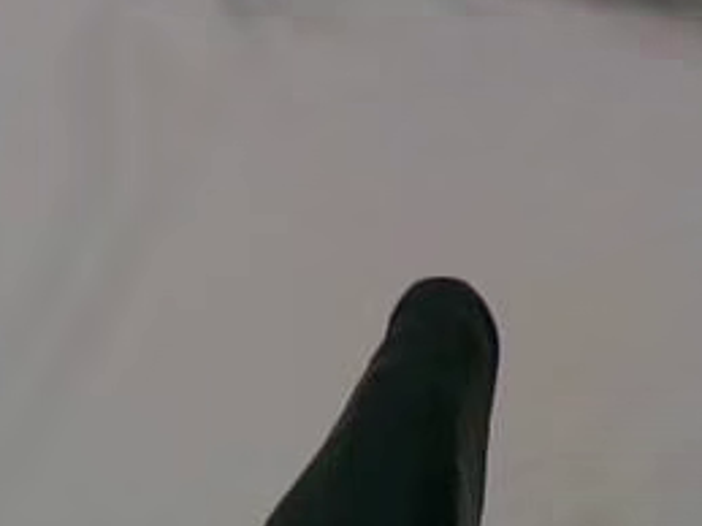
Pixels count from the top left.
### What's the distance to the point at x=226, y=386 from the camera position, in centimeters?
27.5

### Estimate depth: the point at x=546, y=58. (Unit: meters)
0.301

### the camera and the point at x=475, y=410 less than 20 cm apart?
Yes.

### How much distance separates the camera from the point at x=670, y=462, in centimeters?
22.4

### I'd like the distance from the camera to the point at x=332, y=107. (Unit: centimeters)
31.9

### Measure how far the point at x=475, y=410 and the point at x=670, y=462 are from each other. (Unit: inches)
5.8

